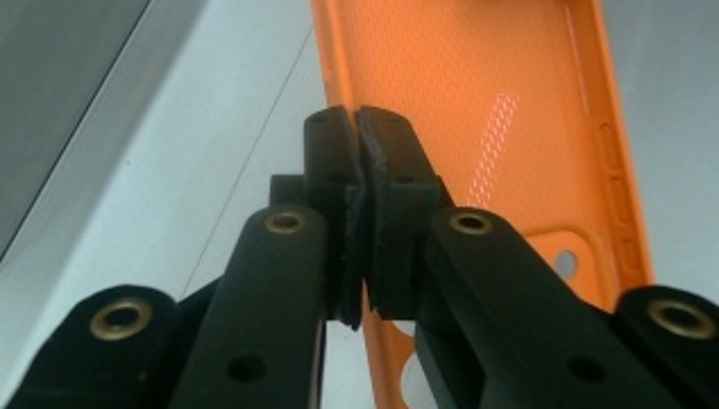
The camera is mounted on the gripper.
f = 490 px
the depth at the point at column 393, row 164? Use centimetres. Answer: 8cm
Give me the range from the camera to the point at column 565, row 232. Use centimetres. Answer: 12cm
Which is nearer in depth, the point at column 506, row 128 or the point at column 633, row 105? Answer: the point at column 506, row 128
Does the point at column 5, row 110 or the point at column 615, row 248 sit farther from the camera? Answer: the point at column 5, row 110
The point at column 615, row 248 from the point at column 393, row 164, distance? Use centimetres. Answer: 7cm
